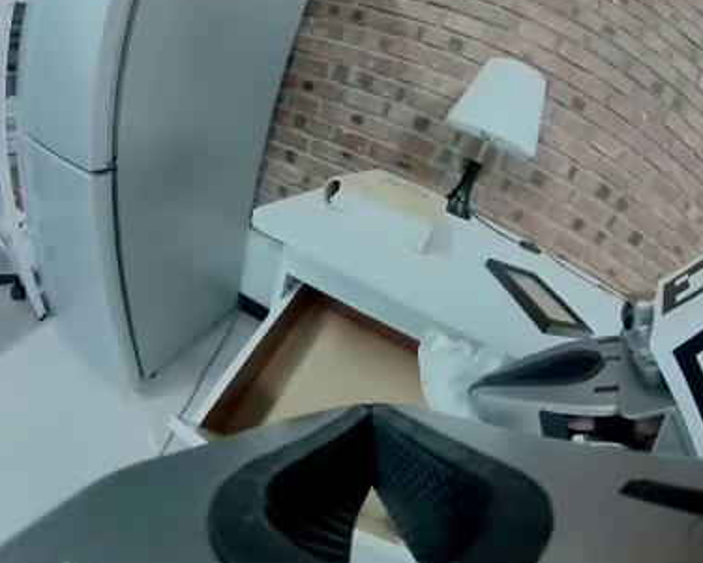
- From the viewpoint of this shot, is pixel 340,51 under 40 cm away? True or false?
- false
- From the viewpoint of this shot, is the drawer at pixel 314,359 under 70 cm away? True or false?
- true
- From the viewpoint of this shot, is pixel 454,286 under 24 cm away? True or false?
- false
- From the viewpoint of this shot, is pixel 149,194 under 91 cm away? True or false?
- true
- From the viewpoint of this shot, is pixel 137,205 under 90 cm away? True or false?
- true
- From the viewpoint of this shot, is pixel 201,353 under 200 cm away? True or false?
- true
